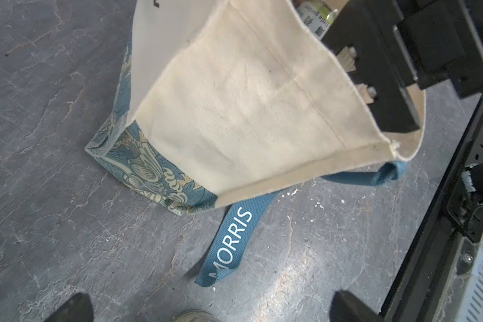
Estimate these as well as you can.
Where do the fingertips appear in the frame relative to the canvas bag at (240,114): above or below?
below
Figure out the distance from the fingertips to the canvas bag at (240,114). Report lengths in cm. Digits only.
9.4
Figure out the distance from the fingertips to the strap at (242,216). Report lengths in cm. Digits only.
22.5
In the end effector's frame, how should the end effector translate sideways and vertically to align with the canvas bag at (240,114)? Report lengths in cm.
1.7 to the right and 4.0 up
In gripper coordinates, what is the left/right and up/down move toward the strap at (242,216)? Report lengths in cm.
3.9 to the right and 11.5 down
